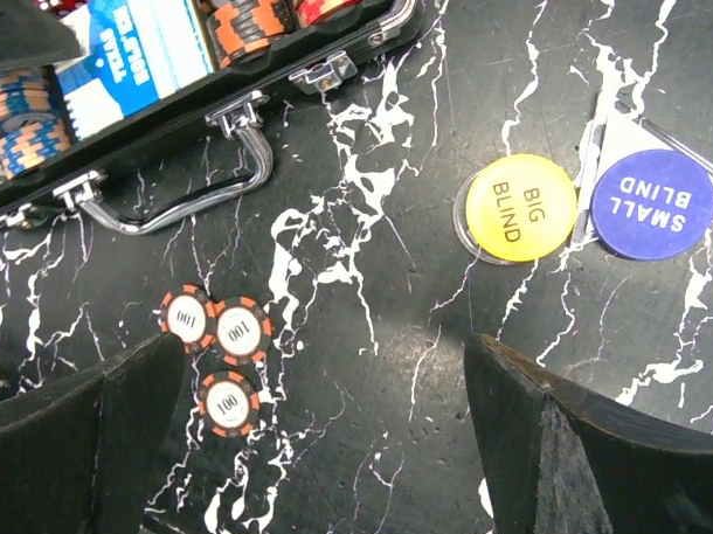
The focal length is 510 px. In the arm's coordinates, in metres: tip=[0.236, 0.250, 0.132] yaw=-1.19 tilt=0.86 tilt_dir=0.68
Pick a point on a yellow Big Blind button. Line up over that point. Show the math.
Yellow Big Blind button: pixel (519, 193)
Where the gripper would land: (403, 306)
Gap right in the picture ~ 0.056 m
Gap up in the picture ~ 0.055 m
Picture right, in the arm's axes = (cos(yaw), sin(yaw)) = (cos(-1.19), sin(-1.19)) = (0.372, -0.928)
Picture up, in the arm's axes = (-sin(yaw), cos(yaw)) = (0.928, 0.372)
Move = gap right * picture right + gap up * picture up = 0.056 * (0.372, -0.928) + 0.055 * (0.928, 0.372) = (0.072, -0.032) m
New position = tip + move = (0.236, 0.250) + (0.072, -0.032) = (0.308, 0.218) m
Distance to move = sqrt(0.072**2 + (-0.032)**2) = 0.079 m
Lined up before moving (within 0.02 m)? 0.079 >= 0.02, so no
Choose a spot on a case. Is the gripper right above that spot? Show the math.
Case: pixel (313, 57)
Where the gripper would land: (403, 306)
Gap right in the picture ~ -0.032 m
Gap up in the picture ~ 0.115 m
Picture right, in the arm's axes = (cos(yaw), sin(yaw)) = (cos(-1.19), sin(-1.19)) = (0.372, -0.928)
Picture up, in the arm's axes = (-sin(yaw), cos(yaw)) = (0.928, 0.372)
Move = gap right * picture right + gap up * picture up = -0.032 * (0.372, -0.928) + 0.115 * (0.928, 0.372) = (0.095, 0.072) m
New position = tip + move = (0.236, 0.250) + (0.095, 0.072) = (0.331, 0.322) m
Distance to move = sqrt(0.095**2 + 0.072**2) = 0.119 m
Lined up (within 0.02 m)? 0.119 >= 0.02, so no
